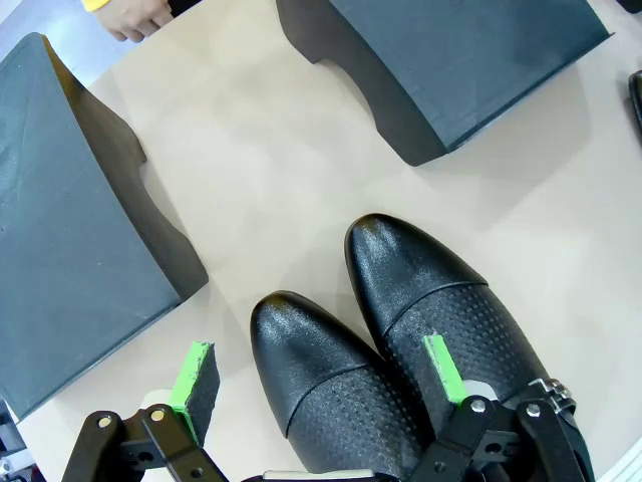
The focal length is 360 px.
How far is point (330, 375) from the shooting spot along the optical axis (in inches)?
7.98

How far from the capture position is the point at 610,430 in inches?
8.36

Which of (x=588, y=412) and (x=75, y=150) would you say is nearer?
(x=75, y=150)

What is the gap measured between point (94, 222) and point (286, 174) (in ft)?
0.463

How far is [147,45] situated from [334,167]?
9.36 inches

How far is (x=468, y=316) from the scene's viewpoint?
19.5cm

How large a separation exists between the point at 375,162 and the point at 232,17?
20.6 cm

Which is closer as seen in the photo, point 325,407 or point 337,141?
point 325,407

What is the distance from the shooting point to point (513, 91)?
194 millimetres

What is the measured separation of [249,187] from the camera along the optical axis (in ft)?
0.886

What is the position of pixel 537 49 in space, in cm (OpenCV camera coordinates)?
(14.9, -13.5, 19.2)

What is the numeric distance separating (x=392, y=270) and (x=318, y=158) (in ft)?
0.355

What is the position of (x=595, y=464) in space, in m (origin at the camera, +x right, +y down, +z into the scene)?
(0.240, 0.190, 0.208)

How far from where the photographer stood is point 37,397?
20.1 centimetres

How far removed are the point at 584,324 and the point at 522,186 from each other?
0.122 m

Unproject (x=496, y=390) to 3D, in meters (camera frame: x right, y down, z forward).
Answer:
(0.091, 0.075, 0.164)

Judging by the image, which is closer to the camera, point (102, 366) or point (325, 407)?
point (325, 407)

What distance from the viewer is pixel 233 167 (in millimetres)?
274

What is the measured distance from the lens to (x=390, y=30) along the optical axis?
0.188 m

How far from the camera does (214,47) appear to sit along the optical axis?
29.2 cm

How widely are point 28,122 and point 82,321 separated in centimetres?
14.6
